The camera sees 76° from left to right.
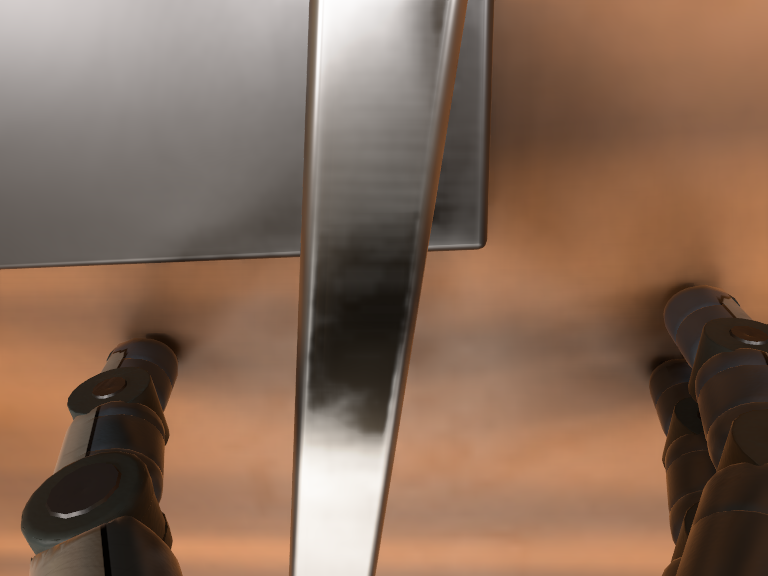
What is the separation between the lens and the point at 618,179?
0.328 ft

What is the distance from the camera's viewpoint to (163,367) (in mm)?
113

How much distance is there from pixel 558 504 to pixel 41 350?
14.7 cm

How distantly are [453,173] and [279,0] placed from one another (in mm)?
40

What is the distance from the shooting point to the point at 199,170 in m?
0.09

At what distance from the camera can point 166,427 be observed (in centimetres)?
10.7

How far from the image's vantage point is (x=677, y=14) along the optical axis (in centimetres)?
8.7

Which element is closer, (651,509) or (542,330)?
(542,330)

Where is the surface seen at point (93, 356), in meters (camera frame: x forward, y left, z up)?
(0.126, 0.075, -0.018)

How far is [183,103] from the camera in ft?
0.28

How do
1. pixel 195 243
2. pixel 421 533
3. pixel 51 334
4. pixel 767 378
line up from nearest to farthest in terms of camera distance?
pixel 767 378
pixel 195 243
pixel 51 334
pixel 421 533

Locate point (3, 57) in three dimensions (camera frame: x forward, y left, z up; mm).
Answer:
(84, 65, 40)

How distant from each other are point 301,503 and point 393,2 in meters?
0.07

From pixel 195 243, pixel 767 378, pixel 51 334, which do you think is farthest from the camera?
pixel 51 334

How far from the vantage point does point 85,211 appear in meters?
0.10

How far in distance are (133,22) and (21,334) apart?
0.285 feet

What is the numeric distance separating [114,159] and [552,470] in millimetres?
130

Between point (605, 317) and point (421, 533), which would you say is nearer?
point (605, 317)

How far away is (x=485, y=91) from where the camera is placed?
8.3 centimetres

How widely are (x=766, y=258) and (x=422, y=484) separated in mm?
101

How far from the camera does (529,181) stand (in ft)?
0.33

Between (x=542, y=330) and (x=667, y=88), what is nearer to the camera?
(x=667, y=88)

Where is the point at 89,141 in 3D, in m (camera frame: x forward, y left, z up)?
(0.090, 0.054, 0.027)
